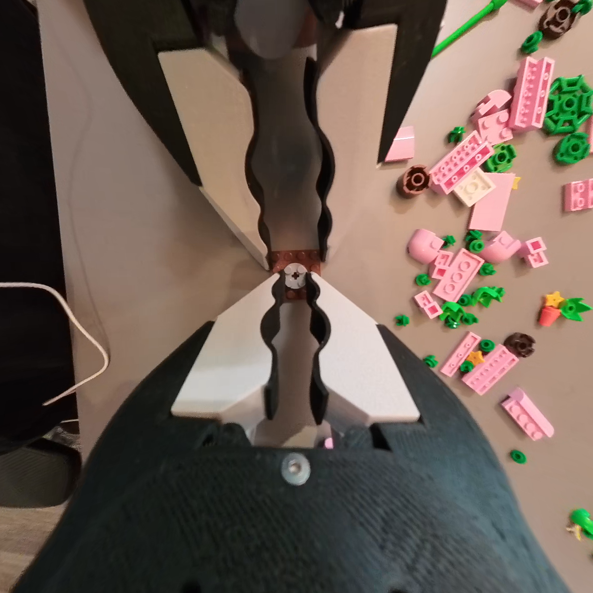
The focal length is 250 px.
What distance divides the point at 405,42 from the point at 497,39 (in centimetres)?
11.8

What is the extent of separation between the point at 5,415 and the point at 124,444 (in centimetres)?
20.8

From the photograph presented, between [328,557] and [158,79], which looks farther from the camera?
[158,79]

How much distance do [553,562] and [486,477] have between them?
0.26m

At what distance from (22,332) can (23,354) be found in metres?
0.01

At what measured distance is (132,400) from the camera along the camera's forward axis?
67mm

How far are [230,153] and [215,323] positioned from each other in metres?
0.06

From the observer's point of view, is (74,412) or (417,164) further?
(74,412)

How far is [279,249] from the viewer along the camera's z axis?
16.0cm

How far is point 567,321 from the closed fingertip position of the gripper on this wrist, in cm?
17.6

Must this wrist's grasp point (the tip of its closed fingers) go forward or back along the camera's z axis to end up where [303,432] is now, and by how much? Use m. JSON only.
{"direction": "forward", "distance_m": 0.027}

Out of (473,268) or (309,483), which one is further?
(473,268)

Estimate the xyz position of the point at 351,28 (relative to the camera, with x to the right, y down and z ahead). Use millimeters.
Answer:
(16, -80, 74)

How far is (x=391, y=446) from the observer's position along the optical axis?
5.8cm

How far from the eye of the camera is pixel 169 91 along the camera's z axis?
78 mm

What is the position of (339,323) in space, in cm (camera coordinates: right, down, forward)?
(1.6, 1.0, 9.4)

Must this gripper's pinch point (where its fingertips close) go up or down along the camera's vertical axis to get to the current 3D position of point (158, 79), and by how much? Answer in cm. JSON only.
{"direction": "up", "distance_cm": 5.2}

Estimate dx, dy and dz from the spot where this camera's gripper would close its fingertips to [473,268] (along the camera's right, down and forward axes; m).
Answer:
(0.110, -0.003, 0.003)

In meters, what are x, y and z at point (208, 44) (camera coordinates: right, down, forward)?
(-0.027, -0.077, 0.076)

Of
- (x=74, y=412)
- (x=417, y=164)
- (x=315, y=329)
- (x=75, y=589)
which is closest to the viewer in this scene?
(x=75, y=589)

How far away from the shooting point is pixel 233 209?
0.11m

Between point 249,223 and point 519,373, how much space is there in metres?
0.20

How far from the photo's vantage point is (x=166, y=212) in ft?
0.53

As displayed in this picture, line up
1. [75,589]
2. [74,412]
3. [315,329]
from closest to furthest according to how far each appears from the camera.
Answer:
[75,589] → [315,329] → [74,412]

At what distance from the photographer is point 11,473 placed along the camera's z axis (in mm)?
262

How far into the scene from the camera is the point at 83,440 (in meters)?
0.19

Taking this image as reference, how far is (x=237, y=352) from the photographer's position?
0.267ft
